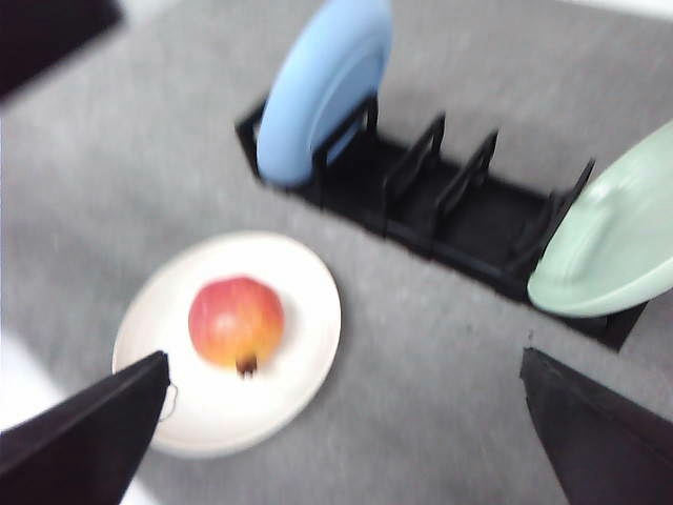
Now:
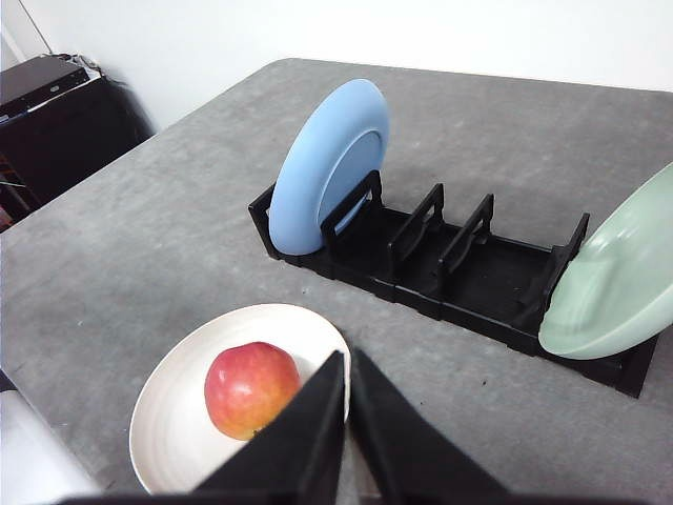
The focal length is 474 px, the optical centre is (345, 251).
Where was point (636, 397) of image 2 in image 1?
[617, 350]
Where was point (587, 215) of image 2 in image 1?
[592, 162]
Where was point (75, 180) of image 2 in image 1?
[41, 73]
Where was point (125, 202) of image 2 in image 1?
[97, 109]
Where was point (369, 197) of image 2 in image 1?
[365, 122]
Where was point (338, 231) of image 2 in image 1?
[330, 162]
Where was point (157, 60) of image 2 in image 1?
out of view
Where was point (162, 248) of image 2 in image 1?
[140, 165]
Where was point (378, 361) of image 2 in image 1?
[365, 302]
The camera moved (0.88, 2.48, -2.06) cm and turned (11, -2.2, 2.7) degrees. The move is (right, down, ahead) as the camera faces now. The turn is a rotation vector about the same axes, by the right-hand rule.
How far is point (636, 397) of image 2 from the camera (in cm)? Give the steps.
Match in image 1: (617, 350)
Lens distortion: small
Without the rotation = (617, 350) rotated by (-11, 2.2, -2.7) degrees = (666, 439)
Parallax in y = 439 - 397 = 42 px
Pixels from centre = 439 - 251 = 188 px
Depth = (focal length * move down - pixels from centre * move ahead) / parallax = (474 * 2.48 - 188 * (-2.06)) / 42 = (1175.52 - (-387.28)) / 42 = 1562.8 / 42 = 37.2 cm
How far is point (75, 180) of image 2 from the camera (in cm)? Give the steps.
Match in image 1: (41, 73)
Lens distortion: small
Without the rotation = (41, 73) rotated by (-11, 2.2, -2.7) degrees = (74, 187)
Parallax in y = 187 - 180 = 7 px, too small to triangulate
Estimated depth: about 161.2 cm
